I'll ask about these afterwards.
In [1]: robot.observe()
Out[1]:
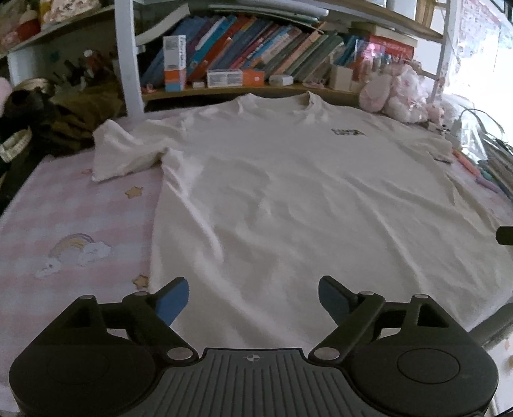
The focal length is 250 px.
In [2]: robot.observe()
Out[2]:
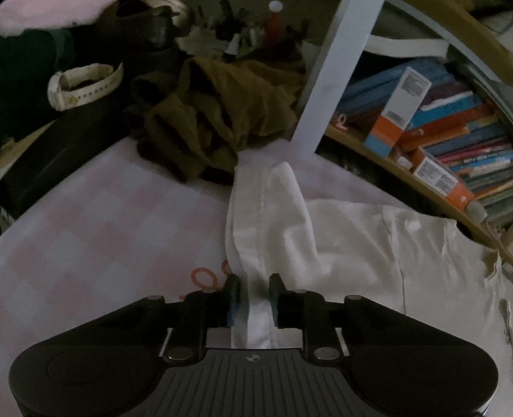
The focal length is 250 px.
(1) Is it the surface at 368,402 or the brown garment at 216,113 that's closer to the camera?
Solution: surface at 368,402
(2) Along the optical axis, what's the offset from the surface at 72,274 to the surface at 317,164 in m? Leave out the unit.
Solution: 0.21
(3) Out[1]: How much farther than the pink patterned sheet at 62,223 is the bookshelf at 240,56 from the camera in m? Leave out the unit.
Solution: 0.33
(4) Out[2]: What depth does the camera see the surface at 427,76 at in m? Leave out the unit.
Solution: 0.30
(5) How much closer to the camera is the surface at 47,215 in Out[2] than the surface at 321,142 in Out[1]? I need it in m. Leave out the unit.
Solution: 0.27
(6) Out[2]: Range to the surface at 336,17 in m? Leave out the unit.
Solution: 0.24
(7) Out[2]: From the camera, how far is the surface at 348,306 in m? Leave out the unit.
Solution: 0.08
